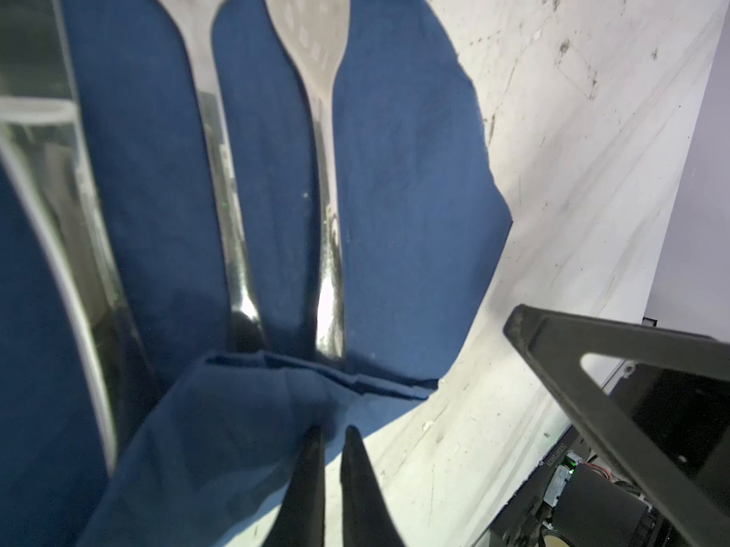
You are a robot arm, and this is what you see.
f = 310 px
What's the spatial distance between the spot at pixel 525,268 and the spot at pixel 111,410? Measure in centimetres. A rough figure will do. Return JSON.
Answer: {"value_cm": 19}
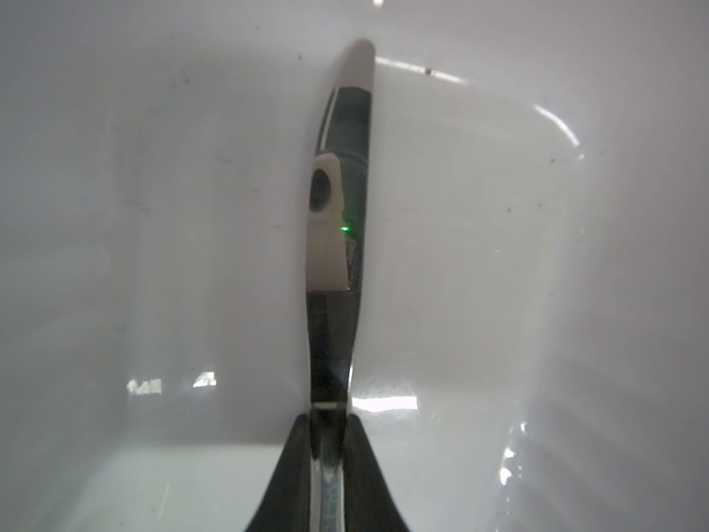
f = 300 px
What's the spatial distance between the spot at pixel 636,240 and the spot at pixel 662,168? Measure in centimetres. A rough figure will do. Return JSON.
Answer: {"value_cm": 2}
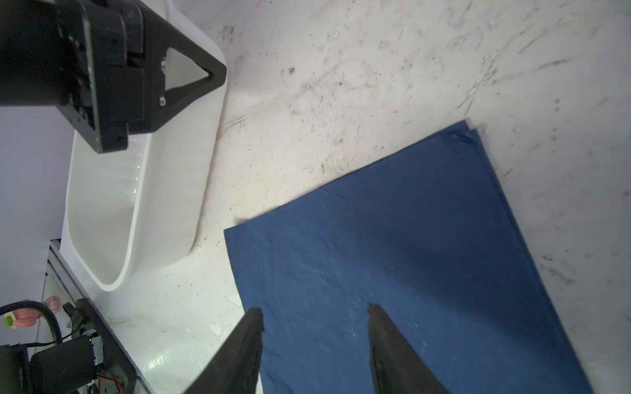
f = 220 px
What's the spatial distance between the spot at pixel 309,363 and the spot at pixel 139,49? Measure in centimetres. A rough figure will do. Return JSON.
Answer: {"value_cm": 21}
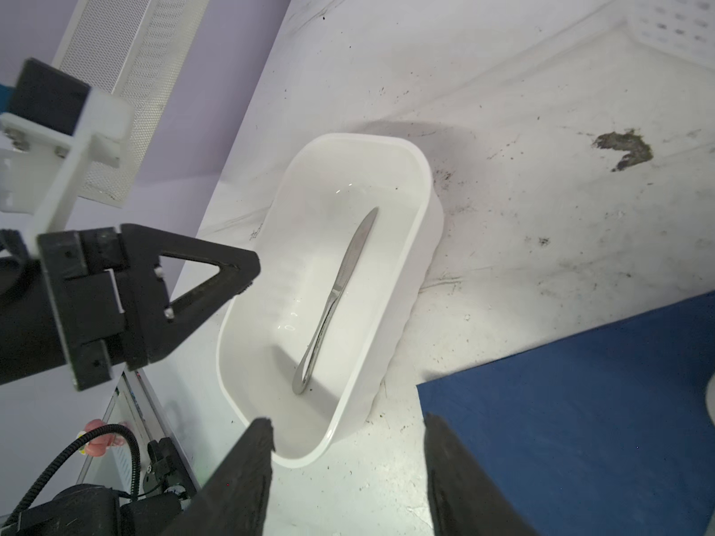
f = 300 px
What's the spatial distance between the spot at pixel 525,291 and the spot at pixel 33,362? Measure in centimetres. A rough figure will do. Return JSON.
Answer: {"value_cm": 28}
